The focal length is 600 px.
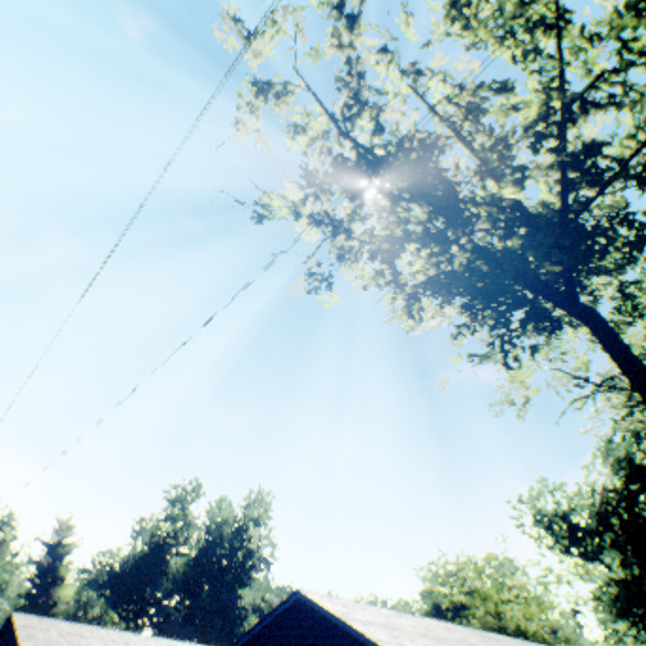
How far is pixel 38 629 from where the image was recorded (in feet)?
114

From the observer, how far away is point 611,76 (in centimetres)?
1126

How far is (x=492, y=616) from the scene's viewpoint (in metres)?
74.7

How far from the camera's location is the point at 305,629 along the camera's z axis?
17537 millimetres

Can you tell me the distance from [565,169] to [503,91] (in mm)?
1964

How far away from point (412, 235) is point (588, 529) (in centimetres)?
2625

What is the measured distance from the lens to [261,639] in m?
19.0

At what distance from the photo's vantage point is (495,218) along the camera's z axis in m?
14.3

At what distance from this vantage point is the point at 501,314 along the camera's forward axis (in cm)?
1414

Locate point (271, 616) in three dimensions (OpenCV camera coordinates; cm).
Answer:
(-171, 873, 1815)

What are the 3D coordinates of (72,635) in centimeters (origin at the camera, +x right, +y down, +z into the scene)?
(-1567, 1932, 3577)

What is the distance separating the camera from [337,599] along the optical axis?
17.8 meters

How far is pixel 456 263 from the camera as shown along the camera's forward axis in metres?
15.1

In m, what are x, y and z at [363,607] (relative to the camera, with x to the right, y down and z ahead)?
(0.99, 8.20, 18.03)
